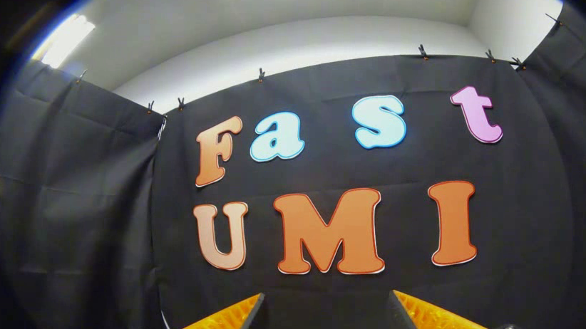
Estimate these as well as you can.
- Depth reading at the point at [260, 70] (cm)? Tell me briefly.
- 129.8 centimetres, roughly.
- Depth reading at the point at [188, 316] (cm)? Tell me briefly.
- 85.5 centimetres, roughly.
- Depth reading at the point at [251, 179] (cm)? Tell me briefly.
- 99.6 centimetres, roughly.
- Depth reading at the point at [228, 74] (cm)? Tell me briefly.
- 146.6 centimetres, roughly.
- Depth reading at the point at [298, 190] (cm)? Tell me briefly.
- 88.1 centimetres, roughly.
- Depth reading at the point at [489, 162] (cm)? Tell me briefly.
- 63.7 centimetres, roughly.
- How far off is the point at [153, 130] from whoever took this picture (cm)? Tell me briefly.
- Its depth is about 144.1 centimetres.
- I need the actual distance from the point at [188, 316] to the point at [489, 162], not the on-screen one. I need it in cm. Tell me briefly.
- My estimate is 157.0 centimetres.
